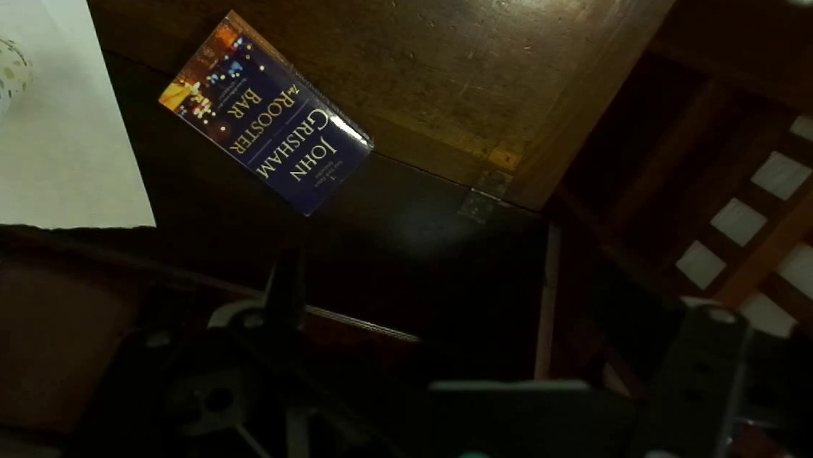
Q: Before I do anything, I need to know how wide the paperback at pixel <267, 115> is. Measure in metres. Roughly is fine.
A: About 0.11 metres.
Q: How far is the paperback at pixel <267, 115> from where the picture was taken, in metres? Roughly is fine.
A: Its depth is about 0.53 metres.
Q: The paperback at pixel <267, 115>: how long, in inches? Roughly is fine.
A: About 8 inches, I think.
